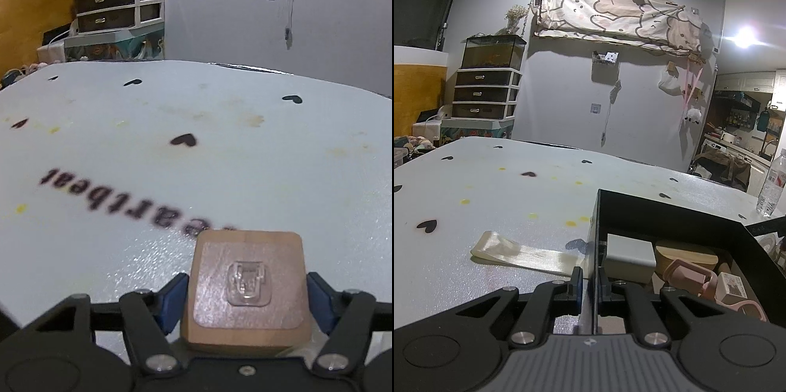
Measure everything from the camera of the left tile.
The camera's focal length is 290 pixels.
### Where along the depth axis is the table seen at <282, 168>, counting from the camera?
9.9 in

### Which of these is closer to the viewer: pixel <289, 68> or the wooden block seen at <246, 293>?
the wooden block seen at <246, 293>

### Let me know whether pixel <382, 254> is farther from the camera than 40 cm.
no

